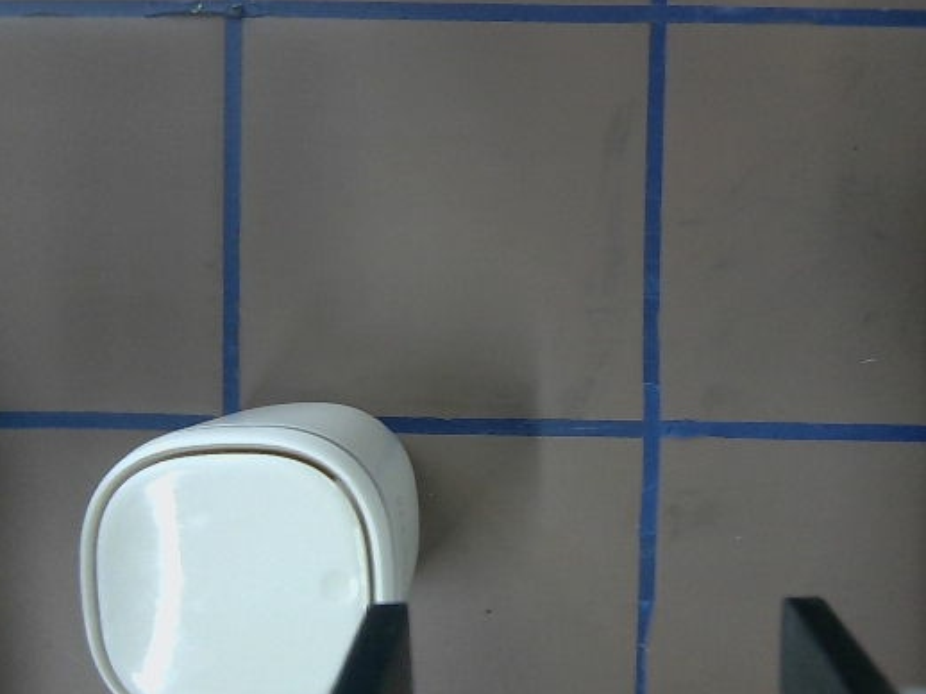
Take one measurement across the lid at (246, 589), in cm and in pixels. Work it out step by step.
Real size ≈ 12.1 cm
Edges: (85, 603), (369, 580)
Size in the image = √((369 - 85)² + (603 - 580)²) = 285 px
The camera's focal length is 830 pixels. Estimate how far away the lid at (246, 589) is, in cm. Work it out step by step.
Distance from the camera = focal length × real size / size in the image = 830 × 12.1 / 285 = 35.2 cm
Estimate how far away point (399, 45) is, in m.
0.467
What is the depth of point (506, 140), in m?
0.470
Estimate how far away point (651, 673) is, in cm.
48.6
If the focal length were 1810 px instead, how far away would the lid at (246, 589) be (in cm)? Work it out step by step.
Distance from the camera = focal length × real size / size in the image = 1810 × 12.1 / 285 = 76.8 cm
